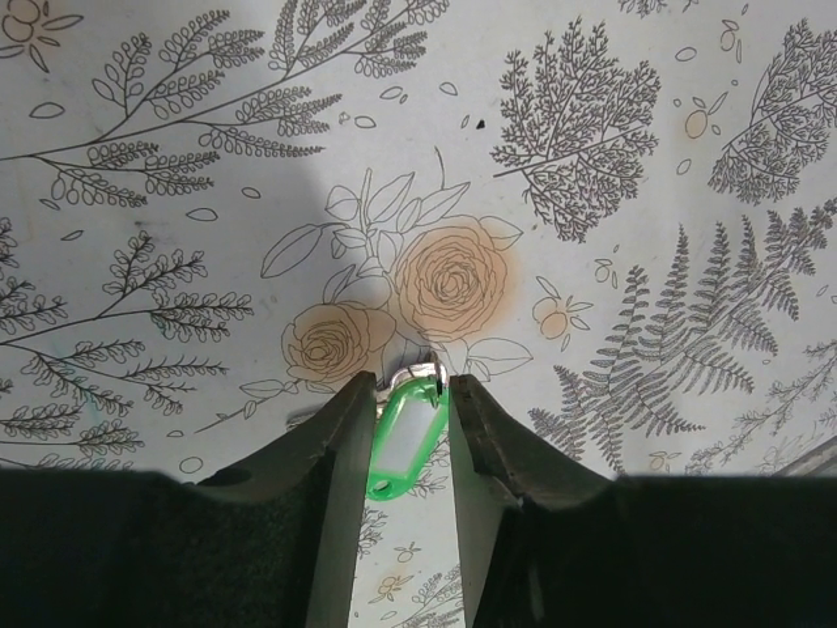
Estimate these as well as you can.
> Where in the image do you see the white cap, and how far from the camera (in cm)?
I don't see the white cap anywhere in the frame.
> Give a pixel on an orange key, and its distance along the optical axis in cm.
I can't answer that: there isn't an orange key in the photo.
